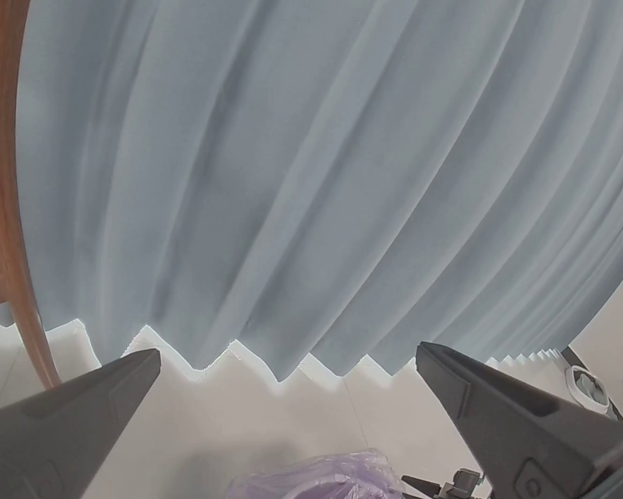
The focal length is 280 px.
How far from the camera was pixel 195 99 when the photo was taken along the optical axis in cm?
29.5

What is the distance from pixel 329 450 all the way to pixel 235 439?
0.775 feet

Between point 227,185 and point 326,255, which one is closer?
point 227,185

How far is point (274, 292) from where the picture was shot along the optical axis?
57.8 centimetres

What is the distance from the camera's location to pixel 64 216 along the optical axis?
301 millimetres

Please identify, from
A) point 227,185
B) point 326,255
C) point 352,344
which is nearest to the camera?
point 227,185

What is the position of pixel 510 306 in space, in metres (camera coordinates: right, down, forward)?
(0.689, 0.211, 0.852)

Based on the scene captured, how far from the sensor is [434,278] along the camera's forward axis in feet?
1.814

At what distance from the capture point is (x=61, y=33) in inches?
6.30

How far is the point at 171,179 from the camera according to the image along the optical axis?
0.352 m

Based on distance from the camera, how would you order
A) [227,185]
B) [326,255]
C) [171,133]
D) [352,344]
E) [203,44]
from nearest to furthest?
[203,44]
[171,133]
[227,185]
[326,255]
[352,344]

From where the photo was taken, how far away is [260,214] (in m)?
0.398

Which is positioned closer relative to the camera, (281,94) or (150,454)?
(281,94)

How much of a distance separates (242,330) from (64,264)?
0.409m

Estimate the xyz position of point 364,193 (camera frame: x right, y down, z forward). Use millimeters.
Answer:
(87, -90, 442)

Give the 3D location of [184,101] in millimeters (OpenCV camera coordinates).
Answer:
(-153, -179, 284)

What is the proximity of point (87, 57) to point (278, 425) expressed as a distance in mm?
763

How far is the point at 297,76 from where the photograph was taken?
290 mm

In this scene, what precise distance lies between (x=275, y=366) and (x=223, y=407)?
0.155m

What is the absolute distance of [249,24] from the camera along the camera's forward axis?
267mm

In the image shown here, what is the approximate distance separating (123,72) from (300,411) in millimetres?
775

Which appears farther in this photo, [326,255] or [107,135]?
[326,255]

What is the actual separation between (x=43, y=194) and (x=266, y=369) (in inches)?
23.93
